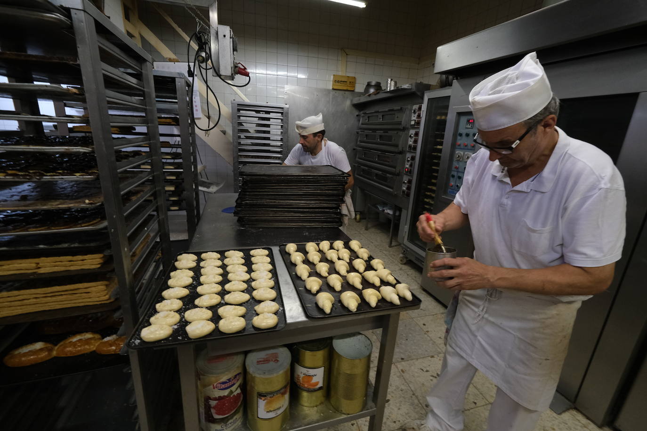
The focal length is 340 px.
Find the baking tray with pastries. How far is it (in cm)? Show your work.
Position in the image: (214, 299)
Edges: (126, 343), (278, 277)
Size in the image = √((278 − 126)² + (343 − 277)²) = 166 px
True size ≈ 45.6 cm
Depth = focal length × true size / size in the image = 340 × 45.6 / 166 = 93.4 cm
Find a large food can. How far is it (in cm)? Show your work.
Position in the image: (350, 372)
Edges: (346, 413), (353, 333)
Size in the image = √((353 − 346)² + (413 − 333)²) = 80 px
True size ≈ 25.2 cm
Depth = focal length × true size / size in the image = 340 × 25.2 / 80 = 107.1 cm
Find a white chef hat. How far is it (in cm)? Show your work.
Position in the image: (510, 95)
Edges: (474, 118), (545, 73)
Size in the image = √((545 − 474)² + (118 − 73)²) = 84 px
True size ≈ 22.0 cm
Depth = focal length × true size / size in the image = 340 × 22.0 / 84 = 89.0 cm
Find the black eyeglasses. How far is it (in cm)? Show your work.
Position in the image: (505, 148)
Edges: (474, 143), (541, 121)
Size in the image = √((541 − 474)² + (143 − 121)²) = 71 px
True size ≈ 19.1 cm
Depth = focal length × true size / size in the image = 340 × 19.1 / 71 = 91.5 cm
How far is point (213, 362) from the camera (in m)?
0.968
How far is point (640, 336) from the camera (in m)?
1.255
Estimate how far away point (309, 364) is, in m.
1.060
